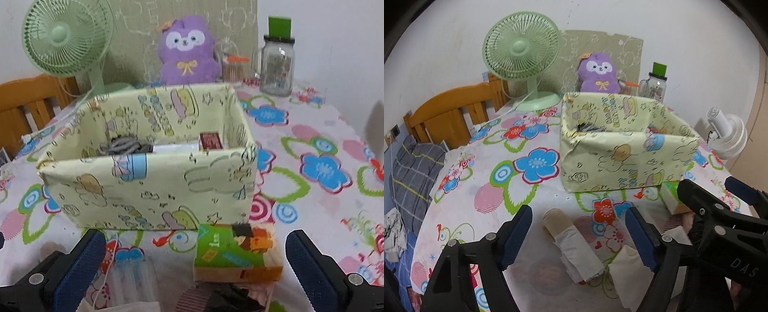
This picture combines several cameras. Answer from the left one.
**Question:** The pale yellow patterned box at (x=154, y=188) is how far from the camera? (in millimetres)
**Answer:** 175 mm

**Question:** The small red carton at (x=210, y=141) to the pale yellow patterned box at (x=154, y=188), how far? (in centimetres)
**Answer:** 9.3 cm

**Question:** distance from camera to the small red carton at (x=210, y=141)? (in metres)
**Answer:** 0.240 m

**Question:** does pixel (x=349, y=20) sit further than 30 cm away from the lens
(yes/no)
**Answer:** yes

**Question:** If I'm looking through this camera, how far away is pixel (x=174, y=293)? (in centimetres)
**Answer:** 16.5 cm

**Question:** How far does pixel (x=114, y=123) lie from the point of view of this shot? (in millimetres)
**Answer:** 305 mm

